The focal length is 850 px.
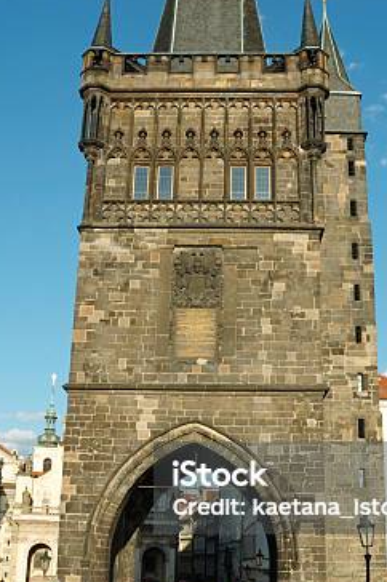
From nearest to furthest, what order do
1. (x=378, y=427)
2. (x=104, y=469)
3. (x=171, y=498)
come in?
(x=104, y=469) < (x=378, y=427) < (x=171, y=498)

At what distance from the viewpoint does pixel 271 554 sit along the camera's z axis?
72.3 feet

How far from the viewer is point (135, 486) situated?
75.0 feet

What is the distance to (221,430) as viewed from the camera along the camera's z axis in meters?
21.5

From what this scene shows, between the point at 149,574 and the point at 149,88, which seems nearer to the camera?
the point at 149,88

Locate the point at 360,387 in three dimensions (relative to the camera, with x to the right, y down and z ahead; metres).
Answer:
(5.17, 2.99, 25.91)

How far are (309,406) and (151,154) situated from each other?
859 centimetres

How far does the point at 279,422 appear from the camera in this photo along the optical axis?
2154 cm

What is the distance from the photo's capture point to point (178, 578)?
6397 cm

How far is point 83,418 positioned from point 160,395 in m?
2.05

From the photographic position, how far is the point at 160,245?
2350 cm

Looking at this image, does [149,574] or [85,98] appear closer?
[85,98]

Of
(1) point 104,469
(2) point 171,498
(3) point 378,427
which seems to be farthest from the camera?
(2) point 171,498

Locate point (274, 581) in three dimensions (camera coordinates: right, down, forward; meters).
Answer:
(2.10, 7.56, 21.68)

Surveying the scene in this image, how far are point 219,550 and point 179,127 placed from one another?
38.1m

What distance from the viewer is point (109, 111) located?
25.1 meters

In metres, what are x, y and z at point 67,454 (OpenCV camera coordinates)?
(-3.20, 4.19, 21.60)

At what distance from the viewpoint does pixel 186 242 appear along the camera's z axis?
77.0 feet

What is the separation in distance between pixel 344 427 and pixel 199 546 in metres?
40.7

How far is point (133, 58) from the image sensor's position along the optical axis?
25.9m

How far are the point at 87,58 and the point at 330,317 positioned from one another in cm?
1086

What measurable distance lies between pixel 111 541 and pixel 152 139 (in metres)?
11.3

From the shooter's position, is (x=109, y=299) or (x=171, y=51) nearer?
(x=109, y=299)
